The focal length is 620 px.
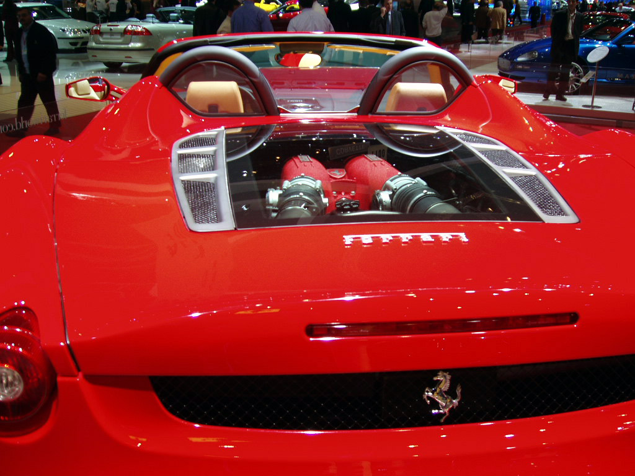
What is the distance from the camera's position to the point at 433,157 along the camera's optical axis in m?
2.04

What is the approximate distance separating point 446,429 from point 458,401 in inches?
2.0

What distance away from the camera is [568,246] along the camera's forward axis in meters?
1.25

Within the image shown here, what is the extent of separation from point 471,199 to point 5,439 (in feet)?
4.24

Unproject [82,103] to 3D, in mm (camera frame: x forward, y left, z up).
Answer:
(6961, 2627, 1502)

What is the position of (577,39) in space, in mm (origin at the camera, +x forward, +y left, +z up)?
(8594, -3585, 2746)

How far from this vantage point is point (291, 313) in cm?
100

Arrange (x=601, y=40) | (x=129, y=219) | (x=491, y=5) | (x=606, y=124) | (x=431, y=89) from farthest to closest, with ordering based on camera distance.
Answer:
(x=491, y=5) > (x=601, y=40) > (x=606, y=124) > (x=431, y=89) > (x=129, y=219)

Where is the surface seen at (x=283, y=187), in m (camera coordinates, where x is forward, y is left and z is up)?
(1.84, 0.10, 0.15)

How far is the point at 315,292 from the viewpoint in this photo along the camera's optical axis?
1038 mm

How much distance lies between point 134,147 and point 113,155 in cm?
11

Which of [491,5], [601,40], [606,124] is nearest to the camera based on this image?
[606,124]

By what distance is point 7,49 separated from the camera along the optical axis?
9.16m

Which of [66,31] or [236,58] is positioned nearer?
[236,58]

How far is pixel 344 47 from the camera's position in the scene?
4281mm

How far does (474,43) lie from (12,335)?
38.2 feet

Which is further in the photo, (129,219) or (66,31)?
(66,31)

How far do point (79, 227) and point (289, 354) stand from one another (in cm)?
62

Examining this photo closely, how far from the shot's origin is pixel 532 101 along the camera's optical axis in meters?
7.95

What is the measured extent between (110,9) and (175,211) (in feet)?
41.6

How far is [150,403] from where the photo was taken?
1062 mm

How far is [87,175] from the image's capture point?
1655mm
